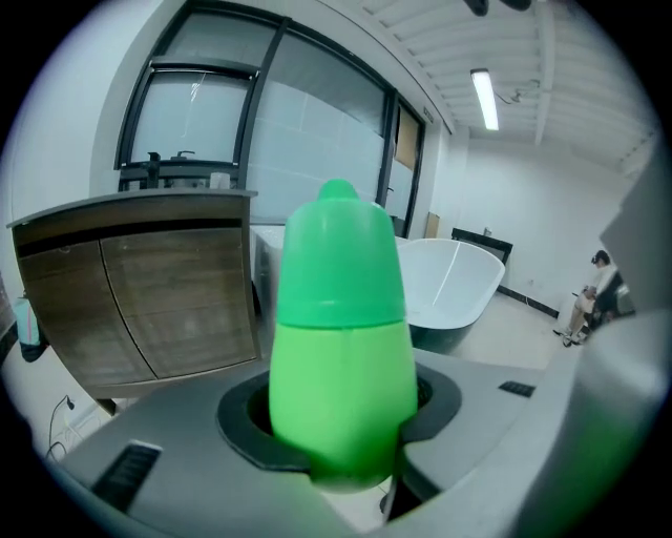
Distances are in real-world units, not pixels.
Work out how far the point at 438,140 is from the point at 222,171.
9.9 feet
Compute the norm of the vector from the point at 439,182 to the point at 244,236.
9.9 feet
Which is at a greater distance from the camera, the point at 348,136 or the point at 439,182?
The point at 439,182
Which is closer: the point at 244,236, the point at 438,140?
The point at 244,236
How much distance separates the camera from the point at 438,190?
7.5 feet
